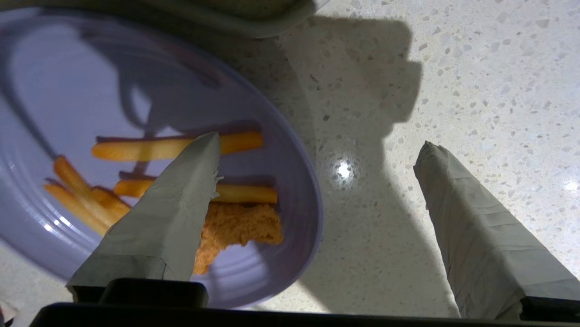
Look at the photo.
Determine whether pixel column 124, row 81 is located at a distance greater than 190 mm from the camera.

Nope.

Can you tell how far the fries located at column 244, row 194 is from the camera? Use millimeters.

163 mm.

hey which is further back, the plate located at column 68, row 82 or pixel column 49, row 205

Pixel column 49, row 205.

